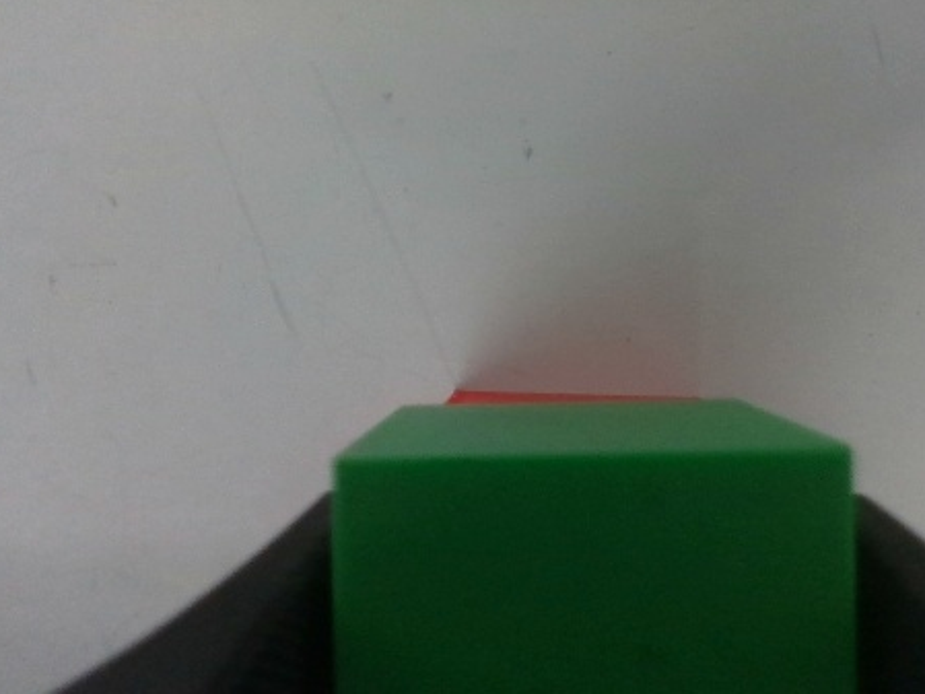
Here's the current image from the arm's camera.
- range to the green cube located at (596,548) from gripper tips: 0.027 metres.
